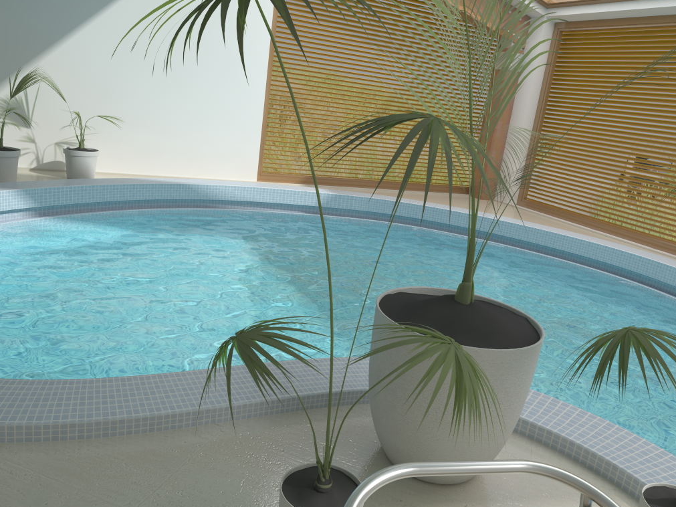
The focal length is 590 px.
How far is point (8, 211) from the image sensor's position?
6.09 metres

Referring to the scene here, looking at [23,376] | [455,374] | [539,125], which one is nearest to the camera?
[455,374]

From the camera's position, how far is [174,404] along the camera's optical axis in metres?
2.49

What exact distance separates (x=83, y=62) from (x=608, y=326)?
266 inches

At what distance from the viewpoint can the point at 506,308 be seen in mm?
2552

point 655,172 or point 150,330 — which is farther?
point 655,172

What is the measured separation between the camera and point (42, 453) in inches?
86.4

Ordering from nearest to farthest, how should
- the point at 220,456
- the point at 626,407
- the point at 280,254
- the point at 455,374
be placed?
1. the point at 455,374
2. the point at 220,456
3. the point at 626,407
4. the point at 280,254

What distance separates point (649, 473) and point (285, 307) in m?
2.88

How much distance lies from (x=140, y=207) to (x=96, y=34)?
2.24m

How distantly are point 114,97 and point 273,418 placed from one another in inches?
251

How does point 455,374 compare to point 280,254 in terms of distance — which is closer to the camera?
point 455,374

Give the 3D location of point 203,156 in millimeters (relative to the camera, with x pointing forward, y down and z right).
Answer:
(8443, -1376, -1914)

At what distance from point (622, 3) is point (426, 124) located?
855 cm

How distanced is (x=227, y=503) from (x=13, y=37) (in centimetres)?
701

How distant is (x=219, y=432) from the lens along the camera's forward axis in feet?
8.12

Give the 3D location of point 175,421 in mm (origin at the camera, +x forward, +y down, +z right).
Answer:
(2444, 691, -670)

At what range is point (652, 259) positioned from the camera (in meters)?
6.86

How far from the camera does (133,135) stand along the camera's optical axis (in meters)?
7.96

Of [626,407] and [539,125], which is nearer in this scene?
[626,407]

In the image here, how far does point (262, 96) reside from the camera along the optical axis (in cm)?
855

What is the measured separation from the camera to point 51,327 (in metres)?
3.82

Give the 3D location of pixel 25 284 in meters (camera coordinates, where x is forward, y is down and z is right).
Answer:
(4.47, 0.23, -2.35)
